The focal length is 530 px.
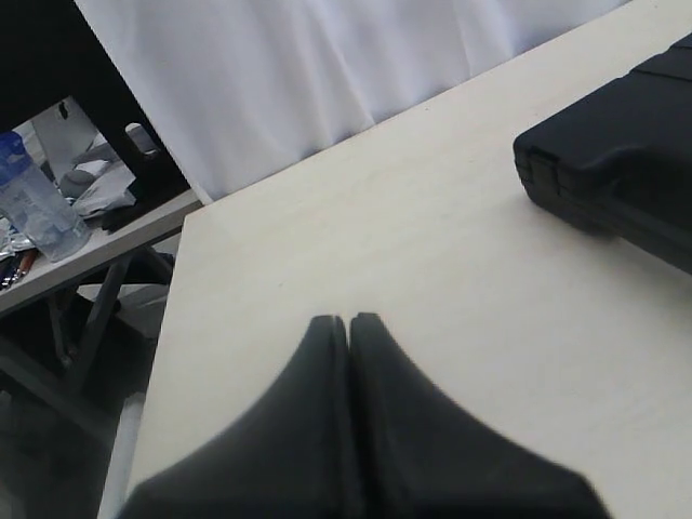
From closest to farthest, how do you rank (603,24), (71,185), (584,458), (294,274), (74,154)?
(584,458) → (294,274) → (603,24) → (71,185) → (74,154)

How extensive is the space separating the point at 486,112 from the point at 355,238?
21.1cm

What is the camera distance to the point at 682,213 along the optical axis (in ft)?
1.024

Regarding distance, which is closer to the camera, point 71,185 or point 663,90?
point 663,90

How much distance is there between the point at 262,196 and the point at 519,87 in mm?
319

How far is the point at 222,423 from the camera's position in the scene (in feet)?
1.255

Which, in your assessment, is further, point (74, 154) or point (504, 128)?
point (74, 154)

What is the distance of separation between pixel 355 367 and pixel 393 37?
1.900ft

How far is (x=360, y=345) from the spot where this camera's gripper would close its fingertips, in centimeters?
2.4

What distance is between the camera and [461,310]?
1.203 feet

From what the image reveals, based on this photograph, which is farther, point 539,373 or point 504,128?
point 504,128

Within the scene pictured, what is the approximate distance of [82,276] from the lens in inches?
30.87

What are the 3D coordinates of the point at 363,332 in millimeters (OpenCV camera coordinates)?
(4, 19, 104)

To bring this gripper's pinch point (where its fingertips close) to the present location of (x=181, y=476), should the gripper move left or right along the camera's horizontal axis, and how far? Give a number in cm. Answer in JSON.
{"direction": "left", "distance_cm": 1.9}

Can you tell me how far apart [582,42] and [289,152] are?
36.1cm

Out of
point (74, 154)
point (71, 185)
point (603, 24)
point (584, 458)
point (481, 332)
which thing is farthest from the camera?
point (74, 154)

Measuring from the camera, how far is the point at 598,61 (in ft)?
1.826

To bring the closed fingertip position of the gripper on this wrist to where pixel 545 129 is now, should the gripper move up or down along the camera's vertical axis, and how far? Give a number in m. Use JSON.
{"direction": "up", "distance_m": 0.110}

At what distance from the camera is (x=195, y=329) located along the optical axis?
487mm

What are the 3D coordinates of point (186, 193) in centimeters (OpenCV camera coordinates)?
(-22.9, -6.2, 77.8)

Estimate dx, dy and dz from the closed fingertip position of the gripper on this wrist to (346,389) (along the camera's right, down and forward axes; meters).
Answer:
(-0.001, -0.005, -0.027)

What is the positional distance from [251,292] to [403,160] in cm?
21.4

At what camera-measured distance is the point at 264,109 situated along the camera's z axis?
2.062ft

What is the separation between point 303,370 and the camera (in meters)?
0.089

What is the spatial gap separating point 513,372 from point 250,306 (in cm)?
24.9

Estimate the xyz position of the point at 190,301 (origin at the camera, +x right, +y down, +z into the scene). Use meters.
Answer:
(-0.152, 0.065, 0.529)

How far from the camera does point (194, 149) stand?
2.103 ft
